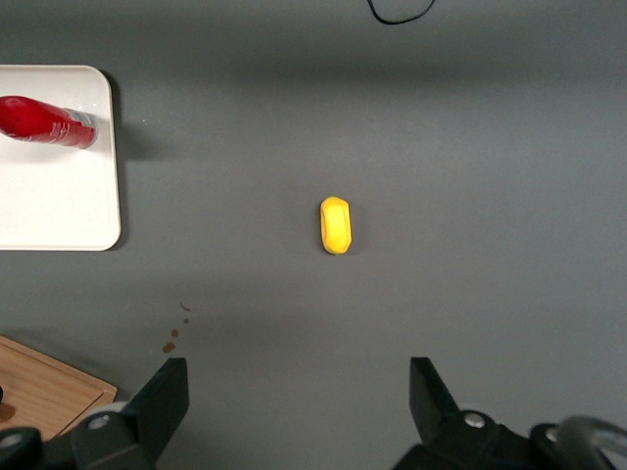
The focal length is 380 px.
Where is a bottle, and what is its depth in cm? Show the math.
Pixel: (29, 119)
Edges: (44, 142), (50, 105)
Size in pixels = √((50 − 44)² + (142 − 105)²) = 37 px
Actual size ≈ 4.6 cm
Depth = focal length × actual size / size in pixels = 380 × 4.6 / 37 = 47.2 cm
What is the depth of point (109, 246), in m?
0.571
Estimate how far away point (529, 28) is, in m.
0.528
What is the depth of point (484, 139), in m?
0.549
